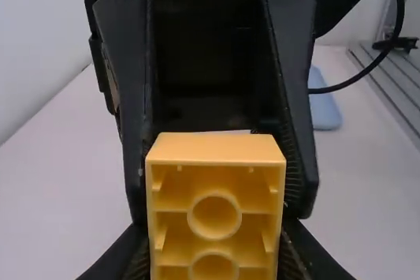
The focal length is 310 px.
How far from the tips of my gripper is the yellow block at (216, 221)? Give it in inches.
0.7 inches
